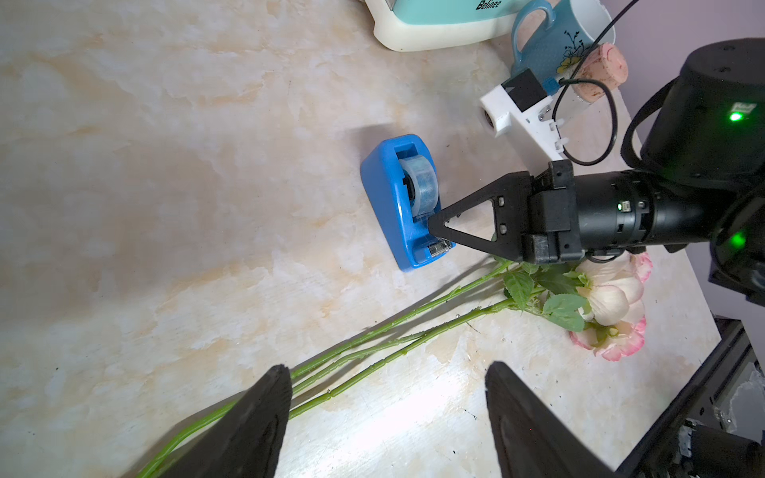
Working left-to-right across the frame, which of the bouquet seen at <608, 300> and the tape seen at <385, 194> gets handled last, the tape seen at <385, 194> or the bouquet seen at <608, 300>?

the bouquet

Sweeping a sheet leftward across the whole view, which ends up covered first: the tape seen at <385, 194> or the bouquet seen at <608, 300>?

the bouquet

